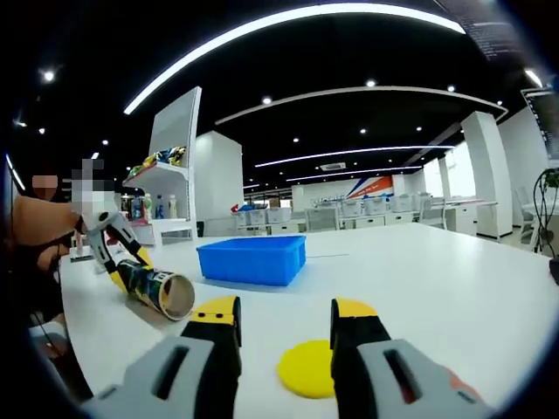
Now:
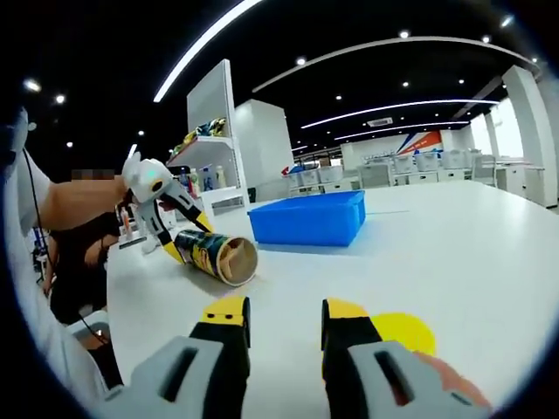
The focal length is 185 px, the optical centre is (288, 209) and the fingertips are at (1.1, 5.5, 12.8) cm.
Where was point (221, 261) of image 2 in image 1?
[163, 294]
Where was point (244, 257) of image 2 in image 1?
[182, 293]
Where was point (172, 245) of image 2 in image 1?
[117, 273]
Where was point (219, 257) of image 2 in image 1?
[162, 289]
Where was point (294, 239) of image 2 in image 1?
[237, 277]
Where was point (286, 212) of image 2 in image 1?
[230, 252]
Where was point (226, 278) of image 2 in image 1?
[167, 311]
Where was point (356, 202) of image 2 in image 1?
[296, 247]
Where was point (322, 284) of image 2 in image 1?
[262, 318]
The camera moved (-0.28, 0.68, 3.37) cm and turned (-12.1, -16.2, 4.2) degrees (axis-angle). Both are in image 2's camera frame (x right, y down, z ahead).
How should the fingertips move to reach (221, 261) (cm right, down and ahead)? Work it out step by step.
Same point in image 1: (163, 294)
Lens distortion: too large to triangulate
Estimated depth ≈ 22.2 cm
Right of the camera ≈ -8.8 cm
Down from the camera ≈ 6.7 cm
Offset = (right, down, depth) - fingertips = (-8.8, 6.7, 22.2) - (1.1, 5.5, 12.8) = (-9.9, 1.2, 9.4) cm
Between the fingers? no
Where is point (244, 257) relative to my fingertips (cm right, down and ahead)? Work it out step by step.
Same point in image 1: (182, 293)
Lens distortion: too large to triangulate
Estimated depth ≈ 25.0 cm
Right of the camera ≈ -6.3 cm
Down from the camera ≈ 6.7 cm
Offset = (right, down, depth) - fingertips = (-6.3, 6.7, 25.0) - (1.1, 5.5, 12.8) = (-7.4, 1.2, 12.2) cm
Between the fingers? no
